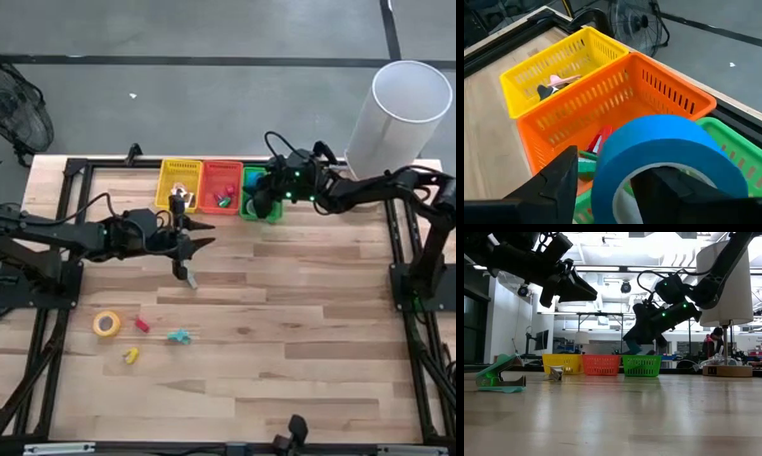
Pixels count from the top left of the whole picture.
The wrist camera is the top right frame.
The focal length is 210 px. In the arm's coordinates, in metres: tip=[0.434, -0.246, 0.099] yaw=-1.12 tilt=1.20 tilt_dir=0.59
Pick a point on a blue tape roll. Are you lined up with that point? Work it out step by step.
Blue tape roll: at (667, 156)
Spot straight below the gripper: (638, 222)
Error right in the picture ≈ 0.026 m
Error up in the picture ≈ -0.022 m, after correcting for the viewing angle (in raw pixels, the point is above the landing spot)
Picture right, in the arm's axes = (cos(yaw), sin(yaw)) = (cos(-1.12), sin(-1.12)) = (0.436, -0.900)
Picture up, in the arm's axes = (-sin(yaw), cos(yaw)) = (0.900, 0.436)
Move = error right * picture right + error up * picture up = 0.026 * (0.436, -0.900) + (-0.022) * (0.900, 0.436) = (-0.008, -0.033) m
Target = tip + move = (0.434, -0.246) + (-0.008, -0.033) = (0.426, -0.279) m
Distance to move = sqrt((-0.008)^2 + (-0.033)^2) = 0.034 m
Lined up (within 0.02 m)? 0.034 >= 0.02, so no
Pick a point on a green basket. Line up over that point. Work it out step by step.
Green basket: at (747, 162)
Spot straight below the gripper: (638, 222)
Error right in the picture ≈ 0.080 m
Error up in the picture ≈ 0.012 m
Picture right, in the arm's axes = (cos(yaw), sin(yaw)) = (cos(-1.12), sin(-1.12)) = (0.436, -0.900)
Picture up, in the arm's axes = (-sin(yaw), cos(yaw)) = (0.900, 0.436)
Move = error right * picture right + error up * picture up = 0.080 * (0.436, -0.900) + 0.012 * (0.900, 0.436) = (0.046, -0.067) m
Target = tip + move = (0.434, -0.246) + (0.046, -0.067) = (0.480, -0.313) m
Distance to move = sqrt(0.046^2 + (-0.067)^2) = 0.081 m
Lined up already (within 0.02 m)? 0.081 >= 0.02, so no
